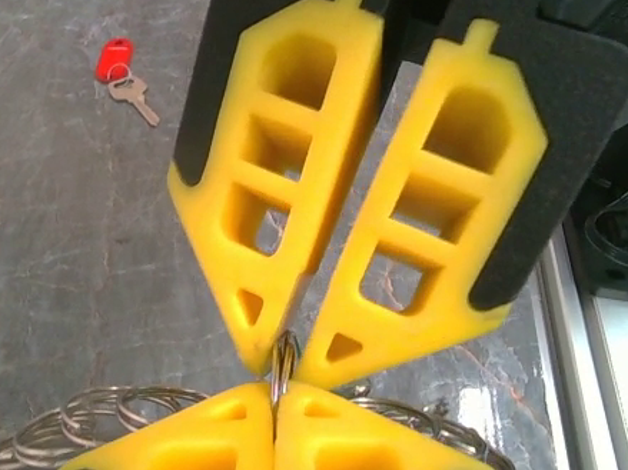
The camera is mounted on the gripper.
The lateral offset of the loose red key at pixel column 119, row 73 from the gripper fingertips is 111 mm left.
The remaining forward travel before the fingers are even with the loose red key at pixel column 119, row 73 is 330 mm.
